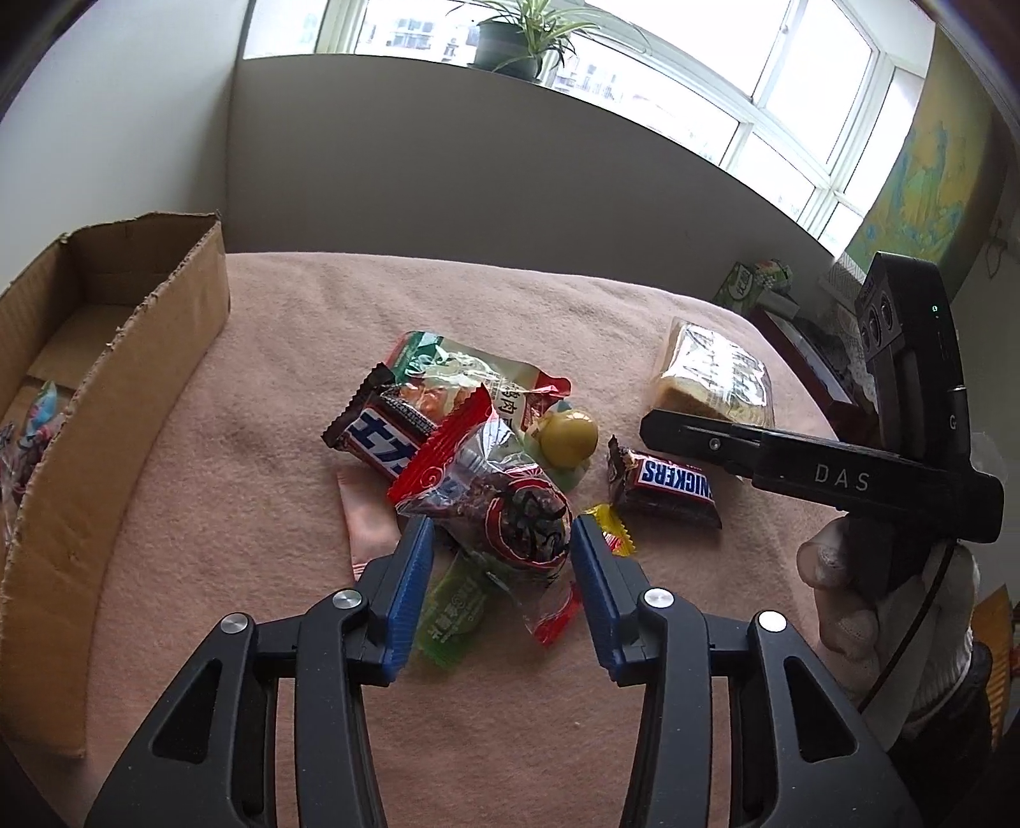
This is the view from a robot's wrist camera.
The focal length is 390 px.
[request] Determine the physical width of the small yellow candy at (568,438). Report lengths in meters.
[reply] About 0.029 m
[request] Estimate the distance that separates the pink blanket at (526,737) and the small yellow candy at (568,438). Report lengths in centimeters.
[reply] About 12.9 cm
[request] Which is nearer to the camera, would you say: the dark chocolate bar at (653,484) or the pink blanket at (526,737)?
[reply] The pink blanket
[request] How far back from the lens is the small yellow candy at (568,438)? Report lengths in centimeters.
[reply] About 17.9 cm
